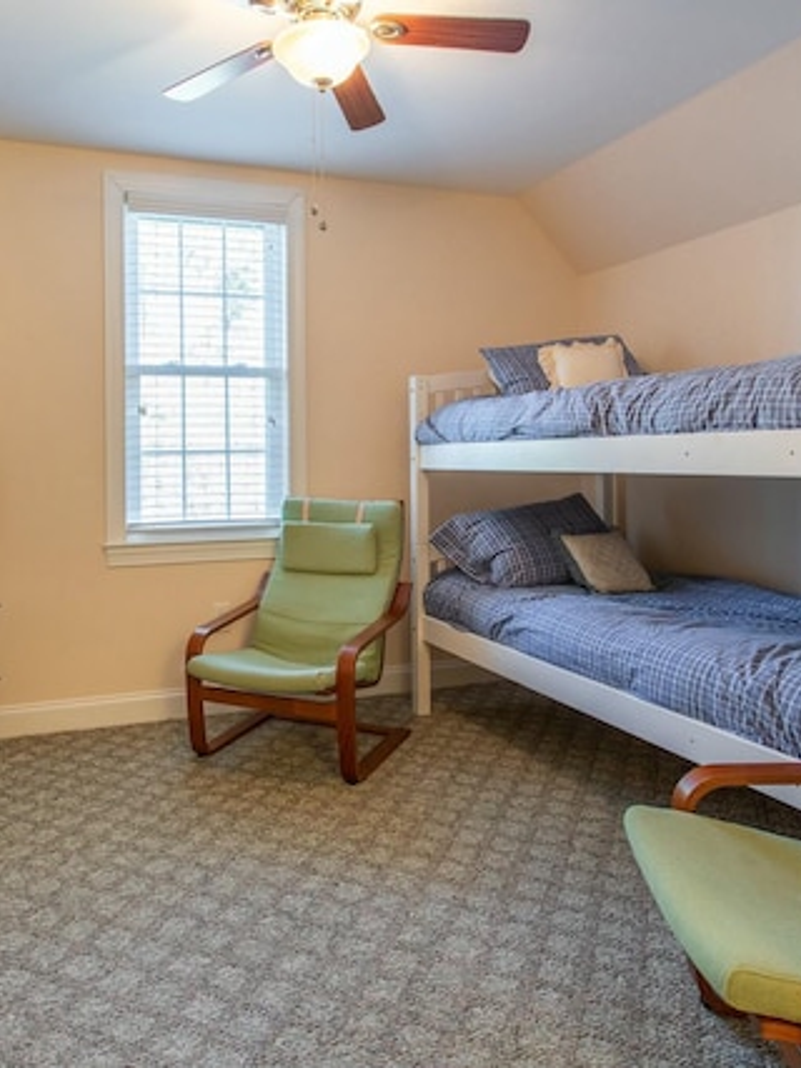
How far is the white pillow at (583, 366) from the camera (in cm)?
373.6
